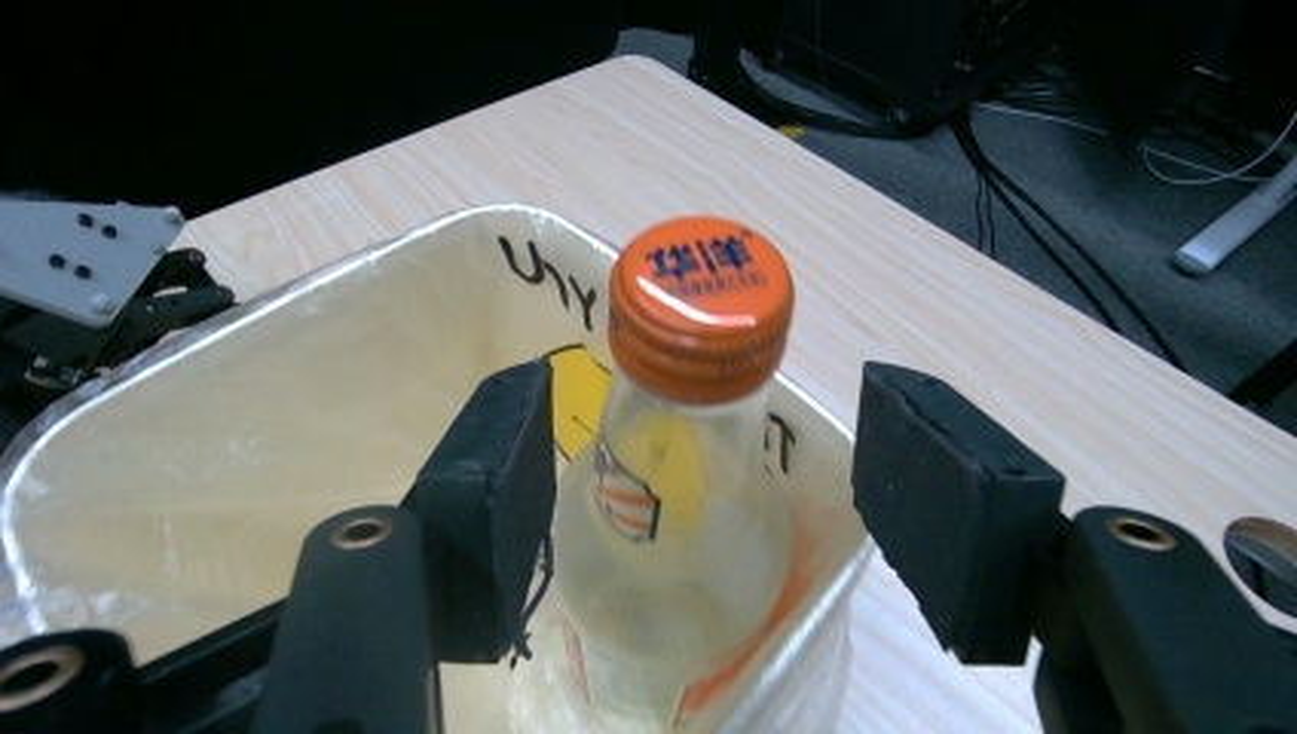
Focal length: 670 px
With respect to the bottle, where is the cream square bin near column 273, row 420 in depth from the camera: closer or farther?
farther

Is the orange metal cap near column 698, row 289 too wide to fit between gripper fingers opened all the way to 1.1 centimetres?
yes

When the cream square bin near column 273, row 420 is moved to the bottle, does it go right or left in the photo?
right

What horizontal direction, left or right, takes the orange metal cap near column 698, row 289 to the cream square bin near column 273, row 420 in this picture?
left

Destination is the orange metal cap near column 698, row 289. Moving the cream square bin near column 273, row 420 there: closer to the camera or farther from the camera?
closer

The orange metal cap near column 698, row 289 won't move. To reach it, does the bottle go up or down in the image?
up

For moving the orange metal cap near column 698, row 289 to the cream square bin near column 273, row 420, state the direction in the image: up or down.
down

